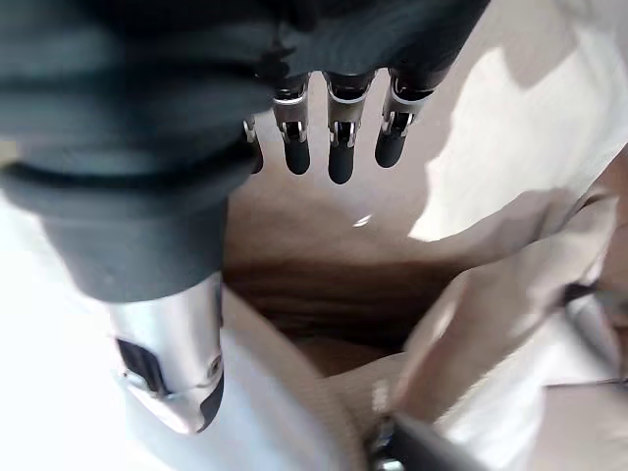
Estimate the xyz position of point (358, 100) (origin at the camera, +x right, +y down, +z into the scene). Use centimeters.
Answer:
(2.7, -6.8, 14.1)

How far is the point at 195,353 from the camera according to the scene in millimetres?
101

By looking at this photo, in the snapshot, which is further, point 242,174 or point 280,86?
point 280,86

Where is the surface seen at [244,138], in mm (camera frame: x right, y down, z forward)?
(-14, -28, 78)

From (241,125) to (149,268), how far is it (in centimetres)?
4.2

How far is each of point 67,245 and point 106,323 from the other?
0.028 m

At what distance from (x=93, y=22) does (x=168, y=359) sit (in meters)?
0.086

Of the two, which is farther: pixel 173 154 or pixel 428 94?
pixel 428 94

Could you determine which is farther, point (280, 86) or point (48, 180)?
point (280, 86)

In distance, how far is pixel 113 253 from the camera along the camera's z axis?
0.073 metres

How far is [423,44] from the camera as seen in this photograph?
85 mm

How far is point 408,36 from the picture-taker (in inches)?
3.15

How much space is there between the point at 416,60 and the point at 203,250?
0.274 ft

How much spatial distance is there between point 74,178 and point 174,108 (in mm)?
24

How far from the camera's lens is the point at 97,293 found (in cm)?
8.2

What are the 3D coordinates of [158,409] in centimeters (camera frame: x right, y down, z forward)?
(-4.9, 5.6, 10.8)

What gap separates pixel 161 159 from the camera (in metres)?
0.062

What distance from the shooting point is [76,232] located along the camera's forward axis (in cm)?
6.8

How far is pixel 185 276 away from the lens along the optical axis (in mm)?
83

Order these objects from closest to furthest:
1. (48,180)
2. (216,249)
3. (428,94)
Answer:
(48,180) → (216,249) → (428,94)

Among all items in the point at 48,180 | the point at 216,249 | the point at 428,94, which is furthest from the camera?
the point at 428,94

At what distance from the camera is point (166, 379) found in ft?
0.330
